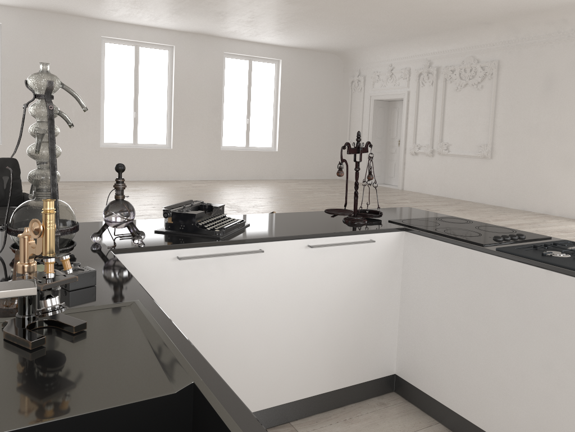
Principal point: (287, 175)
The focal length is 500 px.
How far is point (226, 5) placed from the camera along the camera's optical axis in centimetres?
989

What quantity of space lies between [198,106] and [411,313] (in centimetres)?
1130

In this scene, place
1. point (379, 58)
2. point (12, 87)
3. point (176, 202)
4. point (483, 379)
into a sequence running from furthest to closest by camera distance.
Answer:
1. point (379, 58)
2. point (12, 87)
3. point (176, 202)
4. point (483, 379)

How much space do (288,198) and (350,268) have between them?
7.90m

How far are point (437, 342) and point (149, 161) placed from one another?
1115 centimetres

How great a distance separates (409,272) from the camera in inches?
99.7

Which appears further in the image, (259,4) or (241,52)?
(241,52)

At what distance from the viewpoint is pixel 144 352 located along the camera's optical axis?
102 cm

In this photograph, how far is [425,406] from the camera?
244 centimetres

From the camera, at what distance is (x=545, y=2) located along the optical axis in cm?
867

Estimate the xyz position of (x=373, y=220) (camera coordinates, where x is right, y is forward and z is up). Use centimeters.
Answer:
(48, 274, -24)

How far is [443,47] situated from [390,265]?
10.5 meters

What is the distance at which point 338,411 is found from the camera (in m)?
2.43

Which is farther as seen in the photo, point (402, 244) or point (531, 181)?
point (531, 181)

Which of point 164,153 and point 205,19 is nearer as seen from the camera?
point 205,19

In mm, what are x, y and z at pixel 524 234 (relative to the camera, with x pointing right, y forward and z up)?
(1180, 2474, -289)

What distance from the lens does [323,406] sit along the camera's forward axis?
241cm

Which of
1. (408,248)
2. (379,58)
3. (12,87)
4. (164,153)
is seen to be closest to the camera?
(408,248)

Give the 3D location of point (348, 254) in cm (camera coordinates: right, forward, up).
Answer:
(30, 239, -38)

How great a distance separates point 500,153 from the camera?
34.8 ft

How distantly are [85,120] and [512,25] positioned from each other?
968cm

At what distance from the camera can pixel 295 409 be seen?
2.33m

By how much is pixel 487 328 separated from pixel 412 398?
66 centimetres
